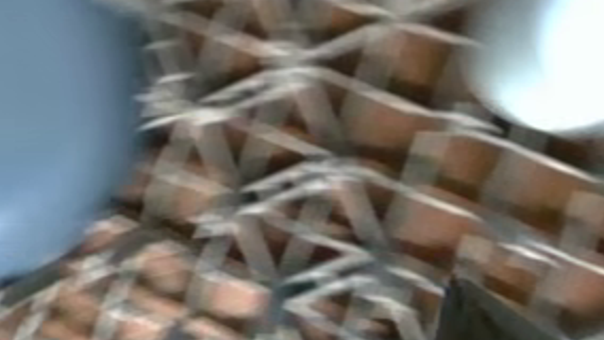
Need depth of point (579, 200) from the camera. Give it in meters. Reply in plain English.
Roughly 0.344 meters.
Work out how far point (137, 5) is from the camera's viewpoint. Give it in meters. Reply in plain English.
Close to 0.350 meters.
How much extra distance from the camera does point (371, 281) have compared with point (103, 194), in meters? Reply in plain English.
The gap is 0.056 meters.
